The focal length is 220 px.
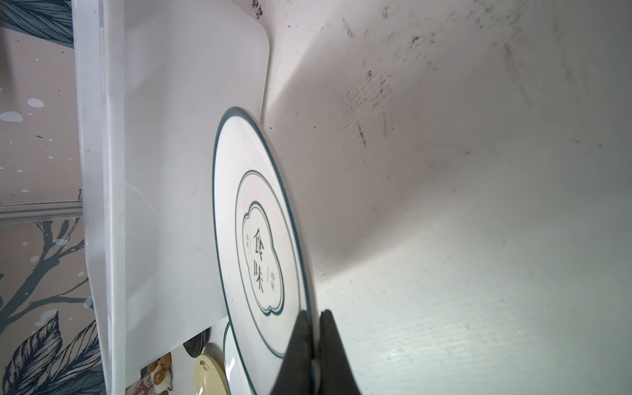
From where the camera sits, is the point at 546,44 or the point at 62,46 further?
the point at 62,46

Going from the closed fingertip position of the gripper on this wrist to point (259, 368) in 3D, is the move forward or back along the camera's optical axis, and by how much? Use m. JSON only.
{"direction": "forward", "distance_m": 0.060}

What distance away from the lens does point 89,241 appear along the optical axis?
394 mm

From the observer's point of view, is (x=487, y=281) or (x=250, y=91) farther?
(x=250, y=91)

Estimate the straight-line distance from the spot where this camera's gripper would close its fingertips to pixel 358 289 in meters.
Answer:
0.111

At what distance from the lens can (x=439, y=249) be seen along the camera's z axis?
0.150 meters

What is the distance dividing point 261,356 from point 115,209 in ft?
0.464

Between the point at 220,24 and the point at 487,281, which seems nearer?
the point at 487,281

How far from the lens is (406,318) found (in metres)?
0.167

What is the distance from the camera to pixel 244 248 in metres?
0.167

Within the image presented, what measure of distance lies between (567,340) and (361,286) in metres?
0.119

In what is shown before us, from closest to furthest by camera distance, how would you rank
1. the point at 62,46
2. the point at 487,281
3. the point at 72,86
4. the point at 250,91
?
the point at 487,281
the point at 250,91
the point at 62,46
the point at 72,86

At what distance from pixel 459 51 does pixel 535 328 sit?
15.5 cm

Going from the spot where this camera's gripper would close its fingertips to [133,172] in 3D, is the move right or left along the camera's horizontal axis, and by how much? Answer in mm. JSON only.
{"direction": "left", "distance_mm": 132}

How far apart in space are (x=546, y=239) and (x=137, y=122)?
0.851 feet

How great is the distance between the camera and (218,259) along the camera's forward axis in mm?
200

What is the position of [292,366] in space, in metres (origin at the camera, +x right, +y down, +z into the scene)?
(-0.006, 0.047, 0.065)

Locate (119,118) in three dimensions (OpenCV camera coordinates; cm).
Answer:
(-12.7, -4.6, 14.4)

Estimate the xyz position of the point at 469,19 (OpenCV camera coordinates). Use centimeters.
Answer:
(9.3, -9.9, 13.3)

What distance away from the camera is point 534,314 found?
120 millimetres

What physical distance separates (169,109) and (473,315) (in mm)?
253

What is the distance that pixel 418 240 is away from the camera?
159mm

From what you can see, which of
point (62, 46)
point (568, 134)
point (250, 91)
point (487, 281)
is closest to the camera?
point (568, 134)

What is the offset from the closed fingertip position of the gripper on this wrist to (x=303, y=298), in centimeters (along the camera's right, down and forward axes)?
(-0.3, -1.1, -0.6)

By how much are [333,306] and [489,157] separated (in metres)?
0.170

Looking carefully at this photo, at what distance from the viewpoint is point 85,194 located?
0.377 meters

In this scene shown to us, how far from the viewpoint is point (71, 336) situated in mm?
622
